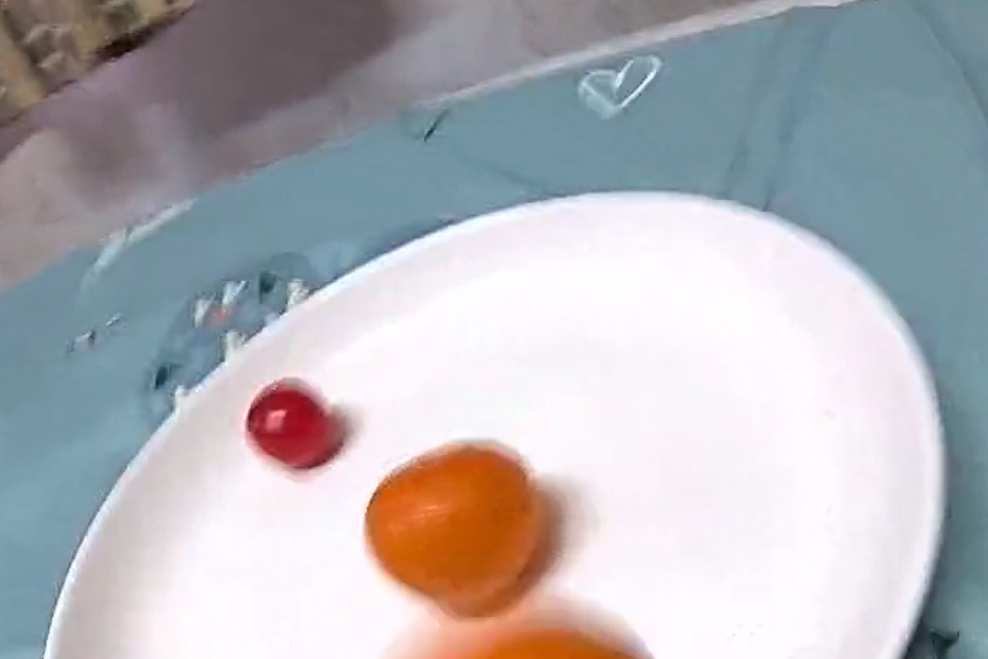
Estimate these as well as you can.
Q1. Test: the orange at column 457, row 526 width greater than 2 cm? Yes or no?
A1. yes

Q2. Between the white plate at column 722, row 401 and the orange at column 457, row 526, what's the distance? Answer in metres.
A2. 0.082 m

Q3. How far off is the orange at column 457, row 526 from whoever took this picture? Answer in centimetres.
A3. 21.2 cm

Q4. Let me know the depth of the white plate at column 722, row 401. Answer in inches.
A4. 9.4 in

